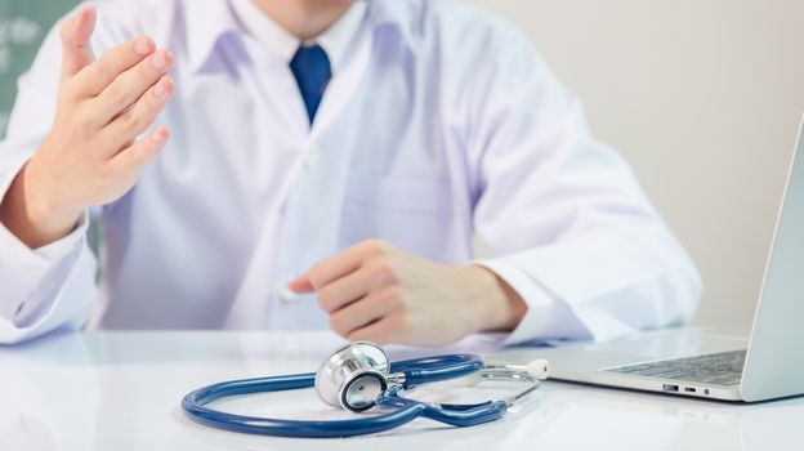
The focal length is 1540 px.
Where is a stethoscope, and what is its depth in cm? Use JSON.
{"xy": [367, 391], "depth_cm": 88.6}
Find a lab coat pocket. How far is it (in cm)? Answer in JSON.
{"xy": [400, 213], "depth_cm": 158.4}
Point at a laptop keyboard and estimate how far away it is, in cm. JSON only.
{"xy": [692, 369], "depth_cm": 102.6}
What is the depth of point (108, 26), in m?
1.52
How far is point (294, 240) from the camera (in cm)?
149.4
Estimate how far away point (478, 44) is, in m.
1.64
